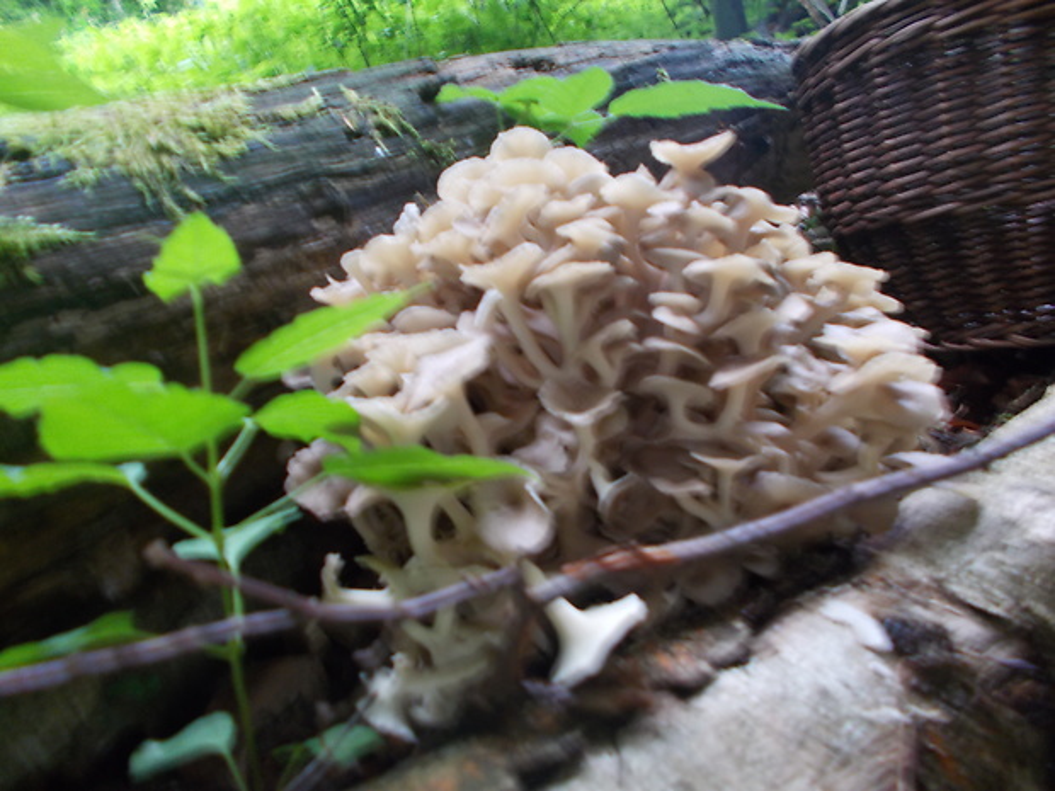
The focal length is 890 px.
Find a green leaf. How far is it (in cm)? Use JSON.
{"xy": [135, 422], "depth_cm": 26.4}
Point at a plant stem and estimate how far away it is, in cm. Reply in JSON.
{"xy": [167, 512], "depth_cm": 29.3}
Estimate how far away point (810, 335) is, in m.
0.419
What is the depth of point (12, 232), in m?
0.395
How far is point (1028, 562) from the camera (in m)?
0.343
